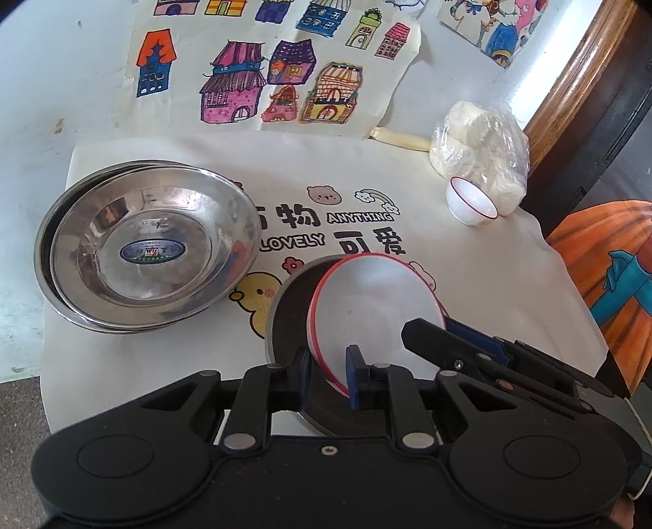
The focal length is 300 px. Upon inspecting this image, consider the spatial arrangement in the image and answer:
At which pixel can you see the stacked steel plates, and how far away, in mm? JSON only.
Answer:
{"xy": [146, 248], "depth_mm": 198}

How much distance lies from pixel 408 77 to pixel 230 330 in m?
0.448

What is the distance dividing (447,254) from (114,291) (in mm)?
339

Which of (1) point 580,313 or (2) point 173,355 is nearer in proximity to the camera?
(2) point 173,355

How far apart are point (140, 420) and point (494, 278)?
1.301ft

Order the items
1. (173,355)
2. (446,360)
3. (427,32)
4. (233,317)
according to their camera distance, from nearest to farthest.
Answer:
(446,360), (173,355), (233,317), (427,32)

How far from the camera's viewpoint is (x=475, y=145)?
1.399 feet

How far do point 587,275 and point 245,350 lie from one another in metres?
0.882

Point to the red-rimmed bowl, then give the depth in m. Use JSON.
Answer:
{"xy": [367, 309], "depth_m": 0.169}

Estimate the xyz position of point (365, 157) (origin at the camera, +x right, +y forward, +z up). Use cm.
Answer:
(5.3, 41.6, 17.9)

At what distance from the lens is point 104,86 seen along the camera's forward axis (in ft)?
0.689

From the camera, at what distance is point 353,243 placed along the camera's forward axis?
0.972ft

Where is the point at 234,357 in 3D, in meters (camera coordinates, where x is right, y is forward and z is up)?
(-0.062, 0.188, -0.050)

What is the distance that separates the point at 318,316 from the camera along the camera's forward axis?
0.146m

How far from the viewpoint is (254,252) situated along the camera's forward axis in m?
0.198

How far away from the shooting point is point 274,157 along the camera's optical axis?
1.113 ft

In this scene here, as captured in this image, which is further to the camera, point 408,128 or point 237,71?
point 408,128

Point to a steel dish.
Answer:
(289, 321)

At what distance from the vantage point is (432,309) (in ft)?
0.552

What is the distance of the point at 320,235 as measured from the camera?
0.287 metres
